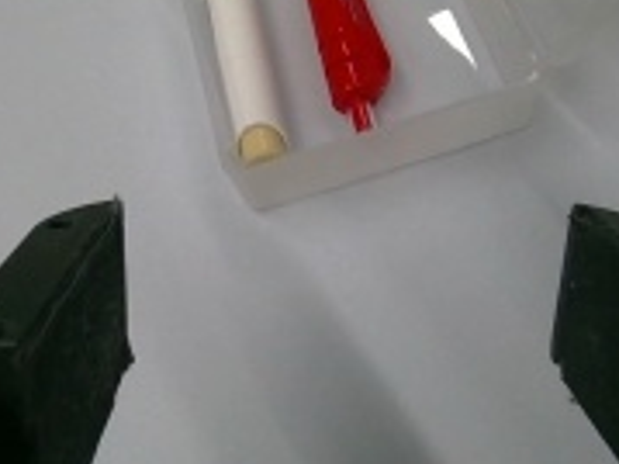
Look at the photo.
Along the camera's viewing axis, point (617,88) is 6.9 in out.
Along the camera's viewing axis, point (409,327) is 6.3 in out.
Along the camera's viewing axis, point (596,230) is 3.6 in out.
Along the camera's viewing axis, point (482,451) is 5.8 in out.
Along the camera's viewing axis, point (5,424) is 2.6 in out.
